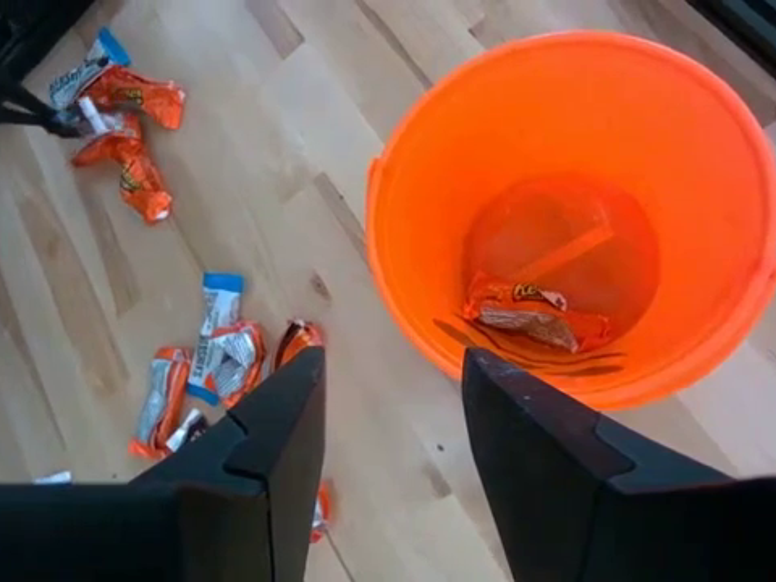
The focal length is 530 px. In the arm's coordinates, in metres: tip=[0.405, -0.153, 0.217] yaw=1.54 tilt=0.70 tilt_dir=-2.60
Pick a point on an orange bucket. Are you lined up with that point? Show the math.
Orange bucket: pixel (574, 172)
Going straight down, the gripper lands at: (532, 395)
Offset right in the picture ~ 0.033 m
Offset up in the picture ~ 0.123 m
Picture right, in the arm's axes = (cos(yaw), sin(yaw)) = (cos(1.54), sin(1.54)) = (0.031, 1.000)
Picture up, in the arm's axes = (-sin(yaw), cos(yaw)) = (-1.000, 0.031)
Move = offset right * picture right + offset up * picture up = 0.033 * (0.031, 1.000) + 0.123 * (-1.000, 0.031) = (-0.122, 0.037) m
New position = tip + move = (0.405, -0.153) + (-0.122, 0.037) = (0.283, -0.116) m
Distance to move = sqrt((-0.122)**2 + 0.037**2) = 0.127 m
Lined up (within 0.02 m)? 0.127 >= 0.02, so no
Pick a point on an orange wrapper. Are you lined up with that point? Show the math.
Orange wrapper: pixel (122, 89)
Going straight down, the gripper lands at: (532, 395)
Offset right in the picture ~ -0.296 m
Offset up in the picture ~ 0.242 m
Picture right, in the arm's axes = (cos(yaw), sin(yaw)) = (cos(1.54), sin(1.54)) = (0.031, 1.000)
Picture up, in the arm's axes = (-sin(yaw), cos(yaw)) = (-1.000, 0.031)
Move = offset right * picture right + offset up * picture up = -0.296 * (0.031, 1.000) + 0.242 * (-1.000, 0.031) = (-0.251, -0.288) m
New position = tip + move = (0.405, -0.153) + (-0.251, -0.288) = (0.154, -0.441) m
Distance to move = sqrt((-0.251)**2 + (-0.288)**2) = 0.382 m
Lined up (within 0.02 m)? 0.382 >= 0.02, so no
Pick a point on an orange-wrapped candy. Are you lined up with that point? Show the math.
Orange-wrapped candy: pixel (118, 146)
Going straight down, the gripper lands at: (532, 395)
Offset right in the picture ~ -0.303 m
Offset up in the picture ~ 0.198 m
Picture right, in the arm's axes = (cos(yaw), sin(yaw)) = (cos(1.54), sin(1.54)) = (0.031, 1.000)
Picture up, in the arm's axes = (-sin(yaw), cos(yaw)) = (-1.000, 0.031)
Move = offset right * picture right + offset up * picture up = -0.303 * (0.031, 1.000) + 0.198 * (-1.000, 0.031) = (-0.207, -0.297) m
New position = tip + move = (0.405, -0.153) + (-0.207, -0.297) = (0.198, -0.450) m
Distance to move = sqrt((-0.207)**2 + (-0.297)**2) = 0.362 m
Lined up (within 0.02 m)? 0.362 >= 0.02, so no
